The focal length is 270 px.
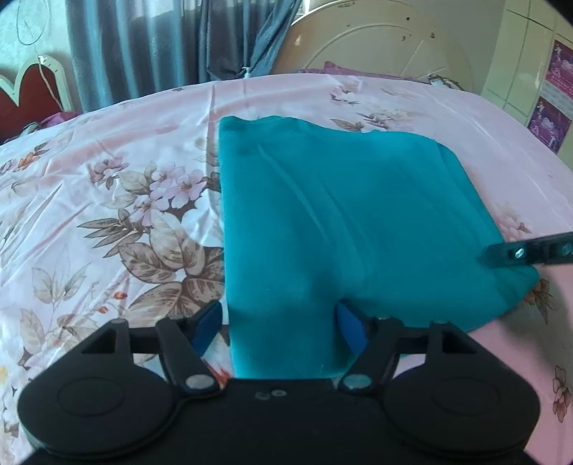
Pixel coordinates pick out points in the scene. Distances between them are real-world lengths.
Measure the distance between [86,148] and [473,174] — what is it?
55.1cm

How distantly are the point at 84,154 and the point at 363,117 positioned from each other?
418 millimetres

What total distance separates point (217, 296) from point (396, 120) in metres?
0.396

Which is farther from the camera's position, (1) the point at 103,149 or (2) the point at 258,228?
(1) the point at 103,149

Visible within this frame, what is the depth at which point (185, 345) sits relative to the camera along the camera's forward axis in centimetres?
7.9

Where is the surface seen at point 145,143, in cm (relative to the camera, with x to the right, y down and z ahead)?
(-17.4, -12.7, 29.7)

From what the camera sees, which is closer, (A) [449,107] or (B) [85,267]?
(B) [85,267]

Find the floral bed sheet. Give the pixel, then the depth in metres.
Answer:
[107,197], 0.234 metres

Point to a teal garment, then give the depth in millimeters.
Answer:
(340, 215), 190 millimeters

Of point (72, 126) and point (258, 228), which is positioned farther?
point (72, 126)

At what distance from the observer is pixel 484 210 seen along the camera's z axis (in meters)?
0.213

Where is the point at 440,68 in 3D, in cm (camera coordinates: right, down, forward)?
(128.0, -138.2, 149.3)

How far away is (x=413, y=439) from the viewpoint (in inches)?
1.53

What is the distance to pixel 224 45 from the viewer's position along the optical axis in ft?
3.754

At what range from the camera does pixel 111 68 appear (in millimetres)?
993

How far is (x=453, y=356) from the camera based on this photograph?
0.062m

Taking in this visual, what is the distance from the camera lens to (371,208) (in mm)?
200

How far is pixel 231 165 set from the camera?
0.730ft

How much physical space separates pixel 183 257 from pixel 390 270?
14.8 cm

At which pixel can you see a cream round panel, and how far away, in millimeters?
(376, 43), 1301 millimeters
